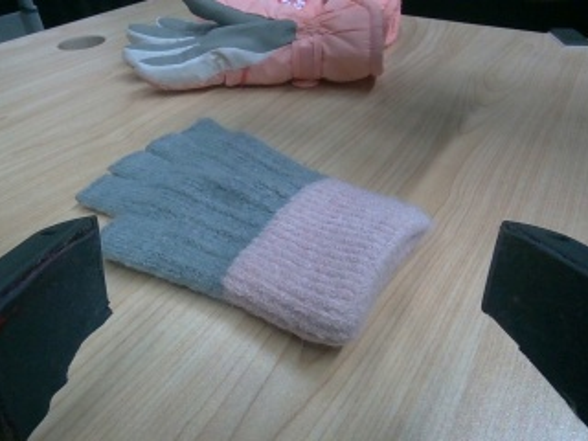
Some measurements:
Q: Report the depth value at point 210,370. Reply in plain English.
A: The depth of point 210,370 is 0.131 meters.
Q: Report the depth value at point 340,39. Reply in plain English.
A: The depth of point 340,39 is 0.282 meters.
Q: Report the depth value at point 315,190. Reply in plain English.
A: The depth of point 315,190 is 0.176 meters.
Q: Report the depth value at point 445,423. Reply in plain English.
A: The depth of point 445,423 is 0.123 meters.
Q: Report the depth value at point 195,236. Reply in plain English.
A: The depth of point 195,236 is 0.168 meters.
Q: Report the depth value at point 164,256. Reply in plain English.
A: The depth of point 164,256 is 0.160 meters.
